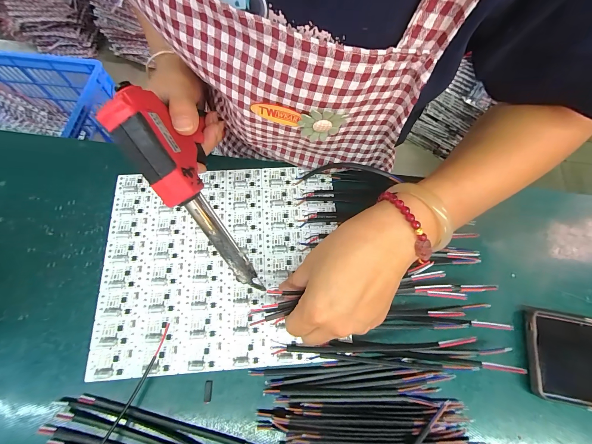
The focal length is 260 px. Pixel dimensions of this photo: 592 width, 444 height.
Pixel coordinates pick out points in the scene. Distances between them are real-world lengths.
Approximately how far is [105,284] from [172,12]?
0.788ft

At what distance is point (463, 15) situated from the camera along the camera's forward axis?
0.453 feet

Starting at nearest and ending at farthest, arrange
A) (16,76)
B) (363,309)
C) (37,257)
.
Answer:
1. (363,309)
2. (37,257)
3. (16,76)

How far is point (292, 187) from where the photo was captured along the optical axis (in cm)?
29.9

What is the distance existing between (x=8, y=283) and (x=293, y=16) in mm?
347

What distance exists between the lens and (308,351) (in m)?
0.243

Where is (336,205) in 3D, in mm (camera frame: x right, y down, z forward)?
(45, -19, 294)

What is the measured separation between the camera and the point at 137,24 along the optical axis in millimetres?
1090

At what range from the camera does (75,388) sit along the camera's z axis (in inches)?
8.96

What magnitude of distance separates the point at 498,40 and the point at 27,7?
1762mm

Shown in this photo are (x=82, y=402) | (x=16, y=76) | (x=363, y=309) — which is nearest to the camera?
(x=363, y=309)

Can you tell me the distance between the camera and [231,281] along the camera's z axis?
0.264 m

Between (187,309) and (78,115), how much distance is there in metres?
0.719

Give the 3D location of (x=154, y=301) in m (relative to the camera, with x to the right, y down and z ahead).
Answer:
(-0.137, 0.077, 0.255)

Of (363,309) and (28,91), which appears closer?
(363,309)

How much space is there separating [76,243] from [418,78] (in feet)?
1.126

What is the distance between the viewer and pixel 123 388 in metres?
0.228

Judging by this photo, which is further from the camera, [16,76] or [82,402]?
[16,76]

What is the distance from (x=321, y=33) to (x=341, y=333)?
195 mm

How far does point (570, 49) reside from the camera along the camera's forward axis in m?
0.160

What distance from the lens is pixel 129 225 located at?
278 mm

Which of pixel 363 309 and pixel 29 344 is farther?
pixel 29 344

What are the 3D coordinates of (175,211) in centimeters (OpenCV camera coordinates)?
(-13.0, -1.2, 28.5)
